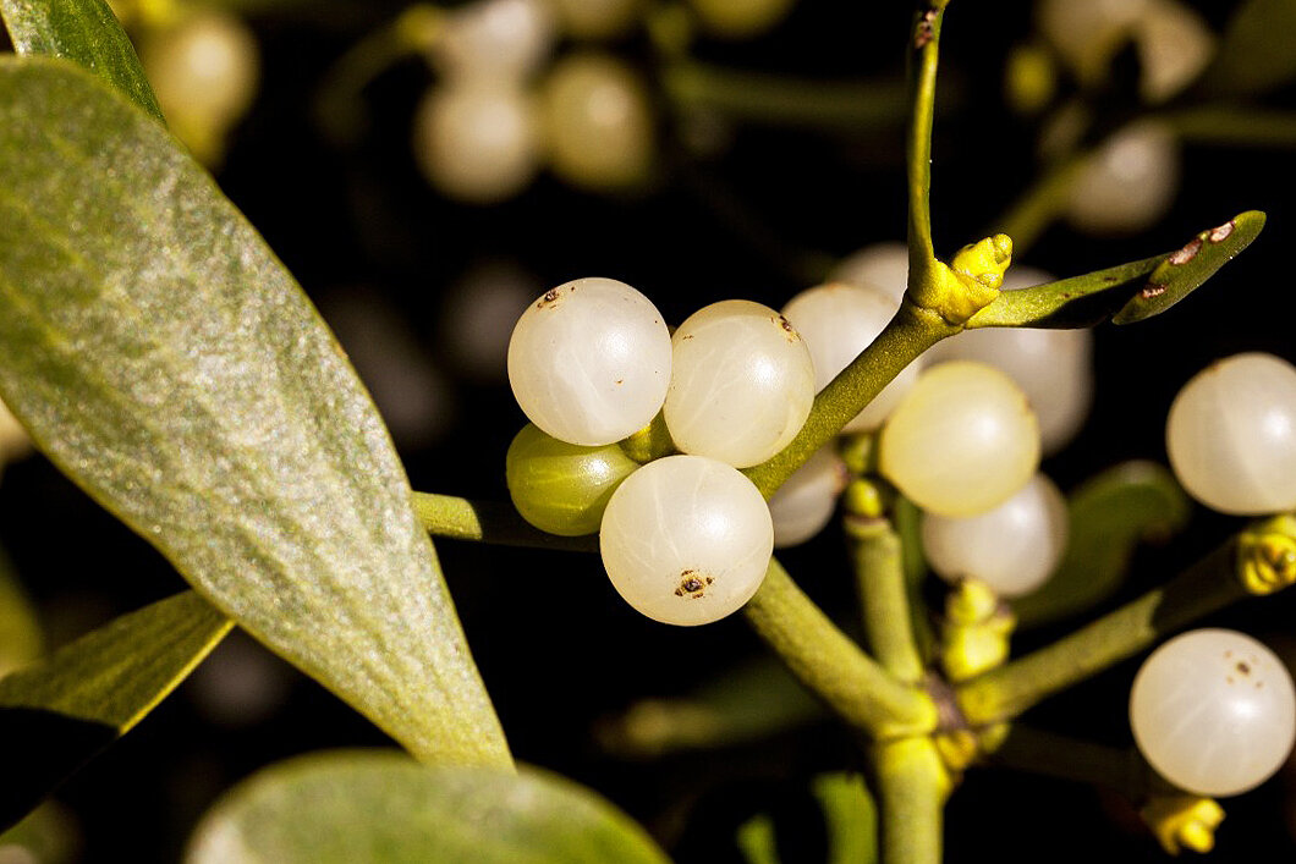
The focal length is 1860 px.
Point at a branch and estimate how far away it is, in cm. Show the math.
Pixel: (834, 664)
Edge pixels: (756, 593), (920, 733)
Span in the image = √((920 − 756)² + (733 − 593)²) = 216 px
Real span ≈ 1.1 cm
Depth = focal length × real span ÷ span in the image = 1860 × 1.1 ÷ 216 = 9.5 cm
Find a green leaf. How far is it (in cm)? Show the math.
Pixel: (1125, 285)
Edge pixels: (970, 326), (1262, 225)
Span in the image = √((1262 − 970)² + (326 − 225)²) = 309 px
Real span ≈ 1.3 cm
Depth = focal length × real span ÷ span in the image = 1860 × 1.3 ÷ 309 = 7.8 cm
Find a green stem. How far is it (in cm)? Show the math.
Pixel: (1104, 640)
Edge pixels: (965, 715), (1236, 570)
Span in the image = √((1236 − 965)² + (715 − 570)²) = 307 px
Real span ≈ 1.7 cm
Depth = focal length × real span ÷ span in the image = 1860 × 1.7 ÷ 307 = 10.3 cm
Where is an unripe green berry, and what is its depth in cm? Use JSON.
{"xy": [563, 480], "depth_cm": 8.8}
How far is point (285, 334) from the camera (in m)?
0.084
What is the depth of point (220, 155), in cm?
15.3
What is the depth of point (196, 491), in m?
0.084
